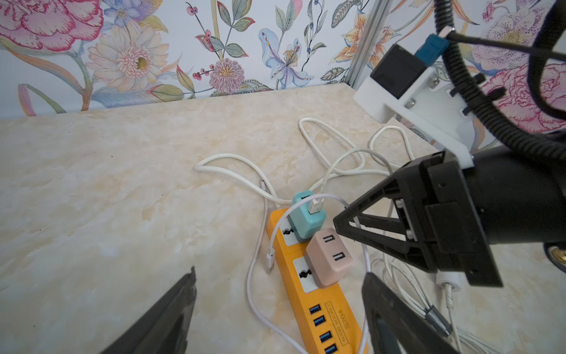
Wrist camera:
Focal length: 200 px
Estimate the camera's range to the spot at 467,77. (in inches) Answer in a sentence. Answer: The spot at 467,77 has a depth from the camera of 4.7 inches.
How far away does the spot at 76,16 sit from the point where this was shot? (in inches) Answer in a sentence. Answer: In camera coordinates, the spot at 76,16 has a depth of 12.2 inches.
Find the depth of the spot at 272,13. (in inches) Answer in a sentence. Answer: The spot at 272,13 has a depth from the camera of 18.3 inches.
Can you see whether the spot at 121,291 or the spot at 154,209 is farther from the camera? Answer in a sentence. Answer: Between the spot at 121,291 and the spot at 154,209, the greater distance from the camera belongs to the spot at 154,209.
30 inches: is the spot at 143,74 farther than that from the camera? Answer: no
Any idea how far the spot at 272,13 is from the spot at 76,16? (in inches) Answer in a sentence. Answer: The real-world distance between the spot at 272,13 and the spot at 76,16 is approximately 14.2 inches.
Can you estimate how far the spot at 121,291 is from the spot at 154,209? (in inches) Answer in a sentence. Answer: Measured in 3D, the distance from the spot at 154,209 to the spot at 121,291 is 3.7 inches.
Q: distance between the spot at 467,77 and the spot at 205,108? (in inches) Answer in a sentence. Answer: A string stretched from the spot at 467,77 to the spot at 205,108 would measure 17.2 inches.
